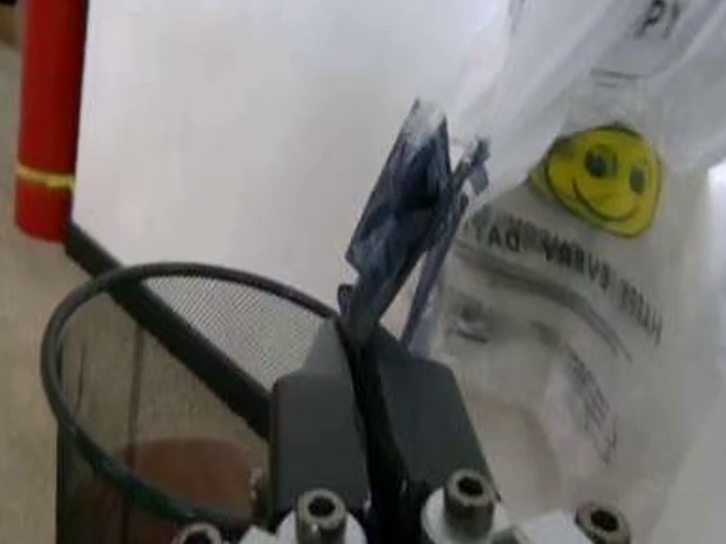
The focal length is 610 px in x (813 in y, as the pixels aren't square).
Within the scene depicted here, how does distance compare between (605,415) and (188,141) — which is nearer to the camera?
(605,415)

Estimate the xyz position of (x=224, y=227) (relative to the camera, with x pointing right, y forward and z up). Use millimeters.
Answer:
(-186, 801, 44)

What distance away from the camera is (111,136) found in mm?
918

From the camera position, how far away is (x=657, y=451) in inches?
17.84

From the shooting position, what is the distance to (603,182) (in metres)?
0.53

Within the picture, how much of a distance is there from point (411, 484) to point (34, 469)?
0.64 meters

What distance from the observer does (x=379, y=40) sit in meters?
0.67

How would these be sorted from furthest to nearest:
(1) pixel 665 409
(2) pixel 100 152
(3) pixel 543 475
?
(2) pixel 100 152 > (3) pixel 543 475 > (1) pixel 665 409

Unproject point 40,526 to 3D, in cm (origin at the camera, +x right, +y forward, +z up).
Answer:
(-32.0, 55.5, -18.8)

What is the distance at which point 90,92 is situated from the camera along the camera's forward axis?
0.94 metres

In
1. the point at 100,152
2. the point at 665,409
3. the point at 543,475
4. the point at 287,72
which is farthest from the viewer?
the point at 100,152

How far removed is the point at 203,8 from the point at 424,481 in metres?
0.79

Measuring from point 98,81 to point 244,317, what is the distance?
60.3cm

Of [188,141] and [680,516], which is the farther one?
[188,141]

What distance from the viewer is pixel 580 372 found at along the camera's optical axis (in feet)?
1.78

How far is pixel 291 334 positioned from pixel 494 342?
19.6 cm

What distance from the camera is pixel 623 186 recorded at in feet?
1.71

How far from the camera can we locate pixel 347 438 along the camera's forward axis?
0.10m

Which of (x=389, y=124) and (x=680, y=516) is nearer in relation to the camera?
(x=680, y=516)

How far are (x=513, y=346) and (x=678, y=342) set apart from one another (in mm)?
141

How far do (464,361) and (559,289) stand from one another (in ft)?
0.31

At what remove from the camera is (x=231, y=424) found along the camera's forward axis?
501 millimetres

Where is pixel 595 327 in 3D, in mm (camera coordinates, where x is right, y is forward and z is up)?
(192, 535, -36)
